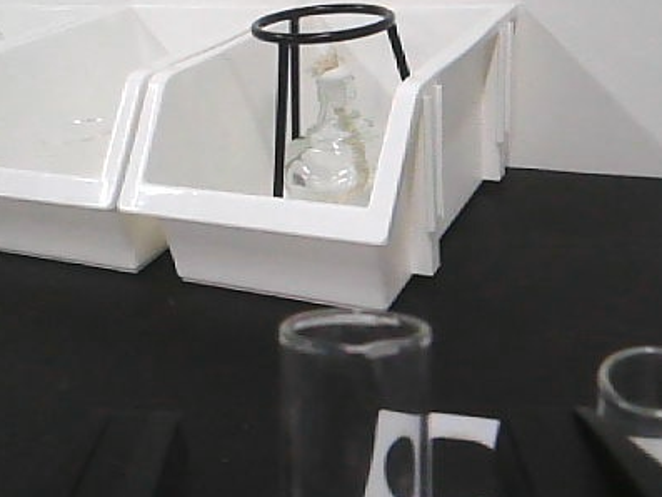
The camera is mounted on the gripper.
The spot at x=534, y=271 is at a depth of 444 millimeters.
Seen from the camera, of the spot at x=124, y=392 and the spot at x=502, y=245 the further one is the spot at x=502, y=245.
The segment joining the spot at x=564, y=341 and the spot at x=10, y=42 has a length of 411 millimeters.
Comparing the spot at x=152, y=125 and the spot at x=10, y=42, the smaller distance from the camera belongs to the spot at x=152, y=125.
